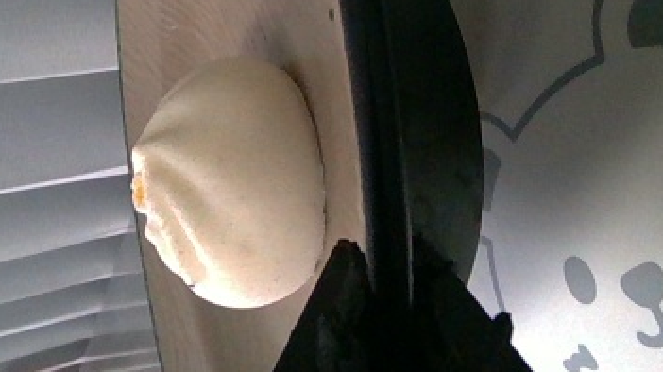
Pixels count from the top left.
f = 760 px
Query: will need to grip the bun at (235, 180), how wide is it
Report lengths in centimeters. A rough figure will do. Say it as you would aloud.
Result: Four centimetres.
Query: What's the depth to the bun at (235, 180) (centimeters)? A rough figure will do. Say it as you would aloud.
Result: Sixteen centimetres.
